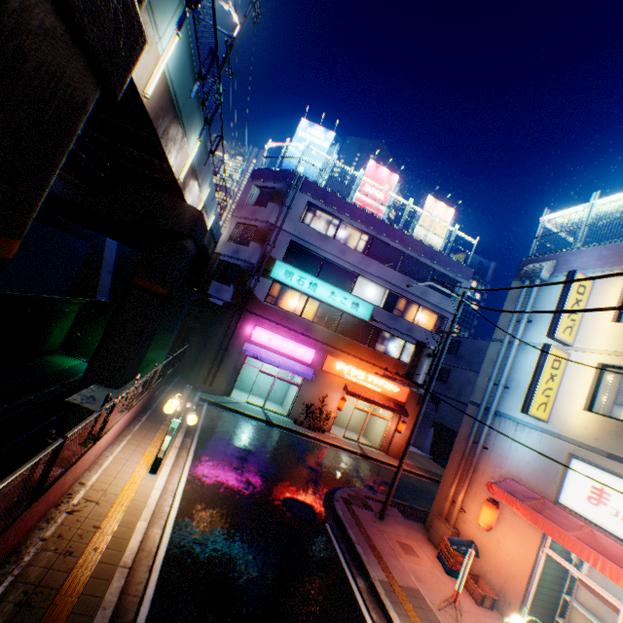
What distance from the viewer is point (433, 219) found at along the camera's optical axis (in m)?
24.2

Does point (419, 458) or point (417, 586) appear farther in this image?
point (419, 458)

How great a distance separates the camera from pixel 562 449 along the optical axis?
986 centimetres

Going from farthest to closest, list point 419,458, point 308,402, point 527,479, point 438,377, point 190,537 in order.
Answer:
point 438,377, point 419,458, point 308,402, point 527,479, point 190,537

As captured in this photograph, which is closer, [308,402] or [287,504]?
[287,504]

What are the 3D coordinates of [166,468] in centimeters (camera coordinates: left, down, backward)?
(456, 496, -982)

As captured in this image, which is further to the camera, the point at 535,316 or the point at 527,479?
the point at 535,316

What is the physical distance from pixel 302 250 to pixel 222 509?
16577mm

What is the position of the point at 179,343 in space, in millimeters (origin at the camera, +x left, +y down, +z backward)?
(9177, 2201, -21672)

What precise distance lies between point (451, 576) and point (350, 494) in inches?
172

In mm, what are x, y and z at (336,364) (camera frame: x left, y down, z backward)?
(-1772, 3787, -22234)

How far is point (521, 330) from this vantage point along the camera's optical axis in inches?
500

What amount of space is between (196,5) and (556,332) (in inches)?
566

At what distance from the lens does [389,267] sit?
2383 centimetres

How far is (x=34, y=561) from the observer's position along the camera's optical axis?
5.46 meters

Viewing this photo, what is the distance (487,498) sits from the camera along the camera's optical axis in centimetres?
1066

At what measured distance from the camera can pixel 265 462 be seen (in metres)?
13.7

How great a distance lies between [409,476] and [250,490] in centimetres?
1378

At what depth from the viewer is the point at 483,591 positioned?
10156 mm

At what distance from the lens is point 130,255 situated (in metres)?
43.8

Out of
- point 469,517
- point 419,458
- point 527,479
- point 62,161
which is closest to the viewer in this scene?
point 62,161

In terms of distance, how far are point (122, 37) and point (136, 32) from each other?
0.43 metres

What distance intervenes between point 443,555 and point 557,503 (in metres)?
4.21
